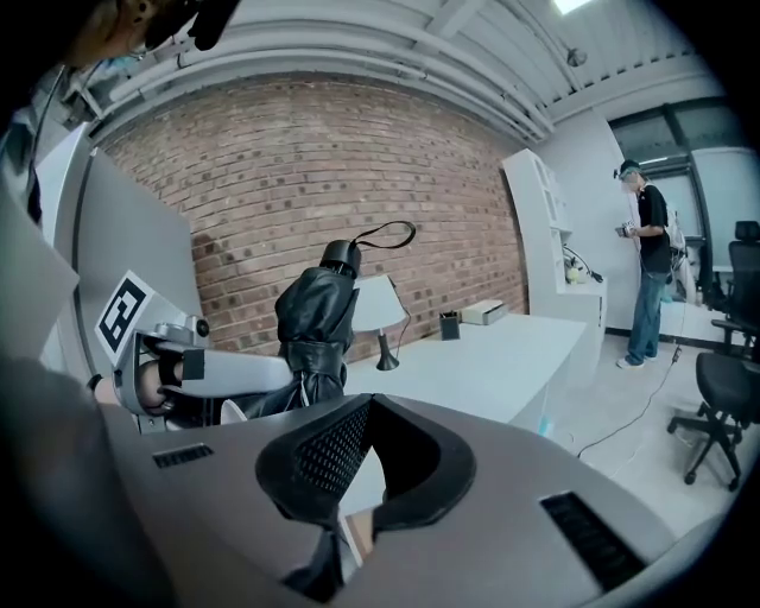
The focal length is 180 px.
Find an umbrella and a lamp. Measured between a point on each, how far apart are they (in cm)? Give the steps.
Umbrella: pixel (315, 309), depth ≈ 13.4 cm
Lamp: pixel (378, 311), depth ≈ 59.0 cm
Difference in the image plane ≈ 5.2 cm
Depth difference = 59.0 - 13.4 = 45.6 cm
Total distance = sqrt(difference in the image plane^2 + depth difference^2) = sqrt(5.2^2 + 45.6^2) = 45.9 cm
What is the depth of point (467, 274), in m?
1.035
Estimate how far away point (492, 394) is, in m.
0.408
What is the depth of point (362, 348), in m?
0.819
